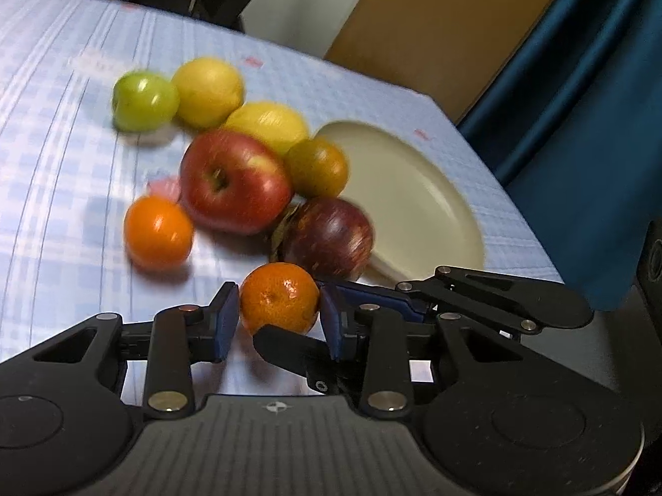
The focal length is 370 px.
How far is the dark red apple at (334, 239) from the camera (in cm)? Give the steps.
Physical size ~ 5.1 cm
Edges: (291, 220), (370, 255)
Size in the image = sqrt((370 - 291)**2 + (255 - 220)**2) = 86 px
Depth = focal length * physical size / size in the image = 370 * 5.1 / 86 = 21.9 cm
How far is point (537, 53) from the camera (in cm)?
57.8
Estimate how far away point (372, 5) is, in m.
0.63
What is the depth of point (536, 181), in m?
0.56
